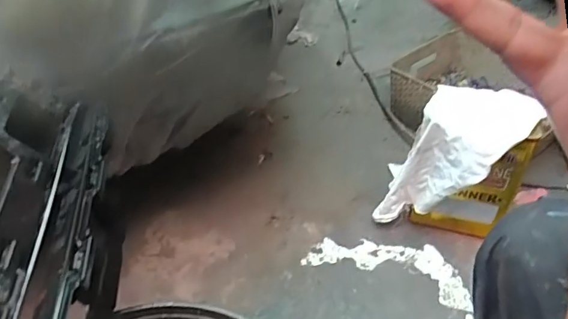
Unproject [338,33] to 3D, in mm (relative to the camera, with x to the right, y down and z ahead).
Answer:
(148, -338, 1277)

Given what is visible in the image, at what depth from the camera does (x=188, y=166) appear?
0.952m

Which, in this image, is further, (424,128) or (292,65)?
(292,65)

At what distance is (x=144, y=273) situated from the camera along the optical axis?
2.651 feet

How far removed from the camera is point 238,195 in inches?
36.15

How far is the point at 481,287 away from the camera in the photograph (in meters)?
0.403

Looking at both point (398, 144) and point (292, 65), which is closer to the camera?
point (398, 144)

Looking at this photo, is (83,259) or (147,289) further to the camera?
(147,289)

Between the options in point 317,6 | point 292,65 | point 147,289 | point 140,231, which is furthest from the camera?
point 317,6

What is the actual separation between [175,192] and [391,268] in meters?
0.425

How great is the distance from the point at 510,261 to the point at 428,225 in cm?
50.2

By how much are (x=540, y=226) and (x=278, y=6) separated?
1.288 feet

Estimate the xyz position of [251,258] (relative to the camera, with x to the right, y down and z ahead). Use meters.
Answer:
(-0.057, 0.175, 0.843)

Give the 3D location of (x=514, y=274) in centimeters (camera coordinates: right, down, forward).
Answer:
(17.7, 8.8, 36.5)

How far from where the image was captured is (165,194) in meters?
0.909

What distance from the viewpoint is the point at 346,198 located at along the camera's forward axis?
36.89 inches

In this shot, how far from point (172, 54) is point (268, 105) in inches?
20.97

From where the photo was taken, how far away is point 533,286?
355mm

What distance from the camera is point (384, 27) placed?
4.157 feet

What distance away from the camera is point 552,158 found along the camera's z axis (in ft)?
3.034

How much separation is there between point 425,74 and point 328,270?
532 millimetres

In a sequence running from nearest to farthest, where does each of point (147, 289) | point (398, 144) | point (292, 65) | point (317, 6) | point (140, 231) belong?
point (147, 289)
point (140, 231)
point (398, 144)
point (292, 65)
point (317, 6)

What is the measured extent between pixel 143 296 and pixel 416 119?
653mm
